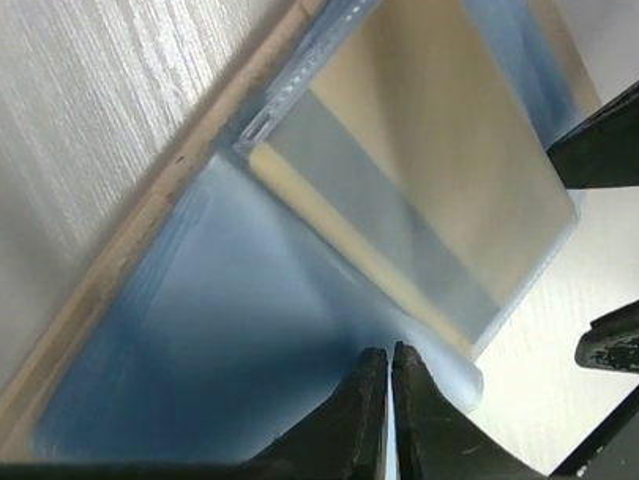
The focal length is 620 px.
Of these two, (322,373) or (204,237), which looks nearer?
(204,237)

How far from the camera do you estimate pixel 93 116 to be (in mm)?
109

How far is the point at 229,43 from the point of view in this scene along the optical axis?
0.118m

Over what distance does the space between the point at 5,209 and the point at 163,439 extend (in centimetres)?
5.4

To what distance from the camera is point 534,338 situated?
0.195 m

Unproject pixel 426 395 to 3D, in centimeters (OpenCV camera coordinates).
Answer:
(1.9, 2.7, 10.5)

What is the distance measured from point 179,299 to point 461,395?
8.8 cm

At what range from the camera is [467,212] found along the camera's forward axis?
0.153 metres

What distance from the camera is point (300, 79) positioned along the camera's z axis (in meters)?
0.124

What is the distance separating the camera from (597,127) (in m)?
0.149

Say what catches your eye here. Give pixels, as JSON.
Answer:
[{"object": "clear sleeve", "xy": [459, 360]}]

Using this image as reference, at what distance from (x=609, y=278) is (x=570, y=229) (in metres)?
0.050

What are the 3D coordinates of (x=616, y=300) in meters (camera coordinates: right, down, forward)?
(0.111, 0.023, 0.220)

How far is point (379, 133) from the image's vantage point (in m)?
0.135

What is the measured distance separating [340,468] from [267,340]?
0.060 m

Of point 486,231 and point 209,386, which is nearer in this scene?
point 209,386

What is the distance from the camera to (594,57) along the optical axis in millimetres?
177

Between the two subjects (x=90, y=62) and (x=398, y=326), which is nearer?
(x=90, y=62)
